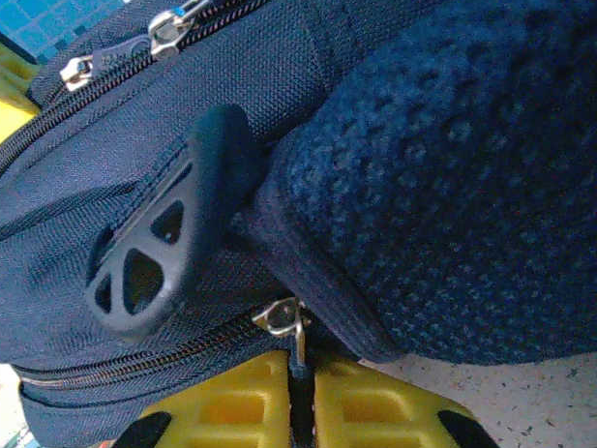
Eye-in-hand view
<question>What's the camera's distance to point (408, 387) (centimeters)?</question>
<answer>7.1</answer>
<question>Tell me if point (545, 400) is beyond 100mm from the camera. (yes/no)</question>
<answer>Yes.</answer>
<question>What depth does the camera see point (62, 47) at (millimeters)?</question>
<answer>647</answer>
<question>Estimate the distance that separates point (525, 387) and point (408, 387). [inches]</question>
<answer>5.8</answer>
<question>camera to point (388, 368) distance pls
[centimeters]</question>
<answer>22.5</answer>
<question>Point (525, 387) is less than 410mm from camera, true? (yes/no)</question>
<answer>Yes.</answer>
